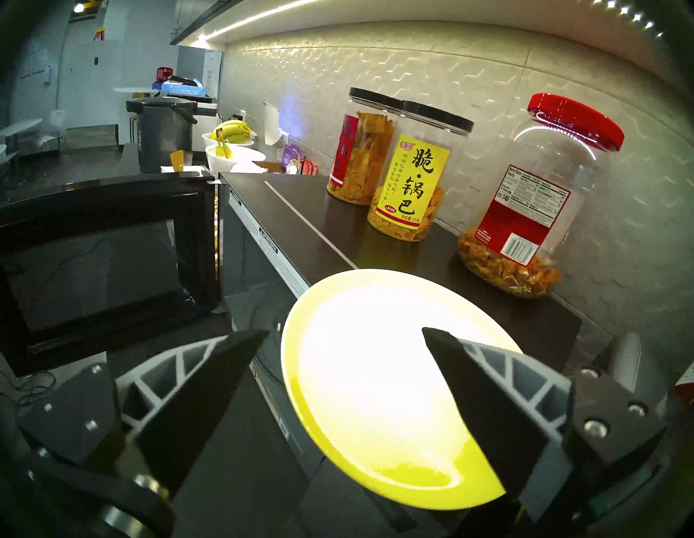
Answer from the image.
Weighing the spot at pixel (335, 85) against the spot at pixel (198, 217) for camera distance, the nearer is the spot at pixel (198, 217).
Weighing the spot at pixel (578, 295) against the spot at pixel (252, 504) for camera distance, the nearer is the spot at pixel (252, 504).
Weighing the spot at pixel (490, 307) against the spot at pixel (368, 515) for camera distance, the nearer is the spot at pixel (368, 515).
